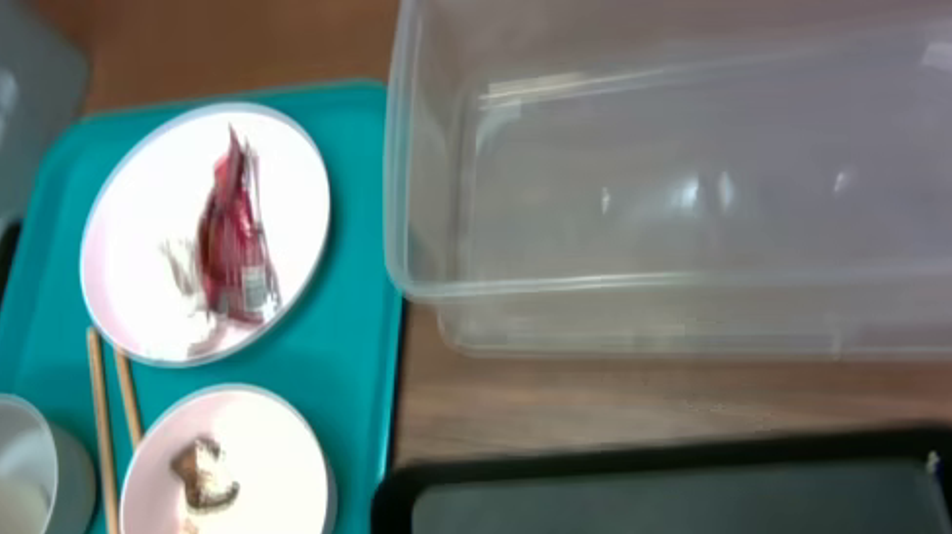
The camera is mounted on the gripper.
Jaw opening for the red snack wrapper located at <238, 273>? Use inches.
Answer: I'd put it at 1.6in.
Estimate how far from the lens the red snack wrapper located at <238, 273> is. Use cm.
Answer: 40.2cm.
